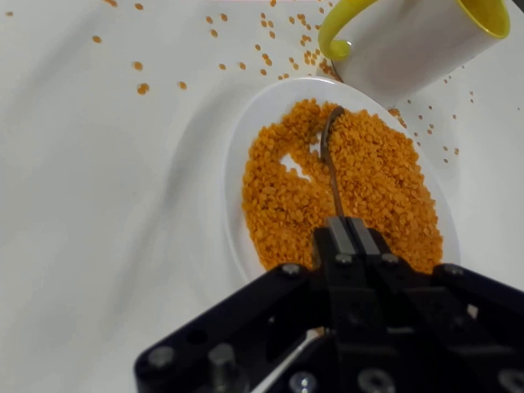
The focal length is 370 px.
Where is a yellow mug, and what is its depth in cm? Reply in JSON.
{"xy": [408, 49], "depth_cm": 25.0}
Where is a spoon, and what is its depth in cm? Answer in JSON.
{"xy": [328, 162], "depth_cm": 23.6}
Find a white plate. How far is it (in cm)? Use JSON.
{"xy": [238, 191], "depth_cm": 19.4}
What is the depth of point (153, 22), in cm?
21.5
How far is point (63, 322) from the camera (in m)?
0.144
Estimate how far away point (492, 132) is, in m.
0.408
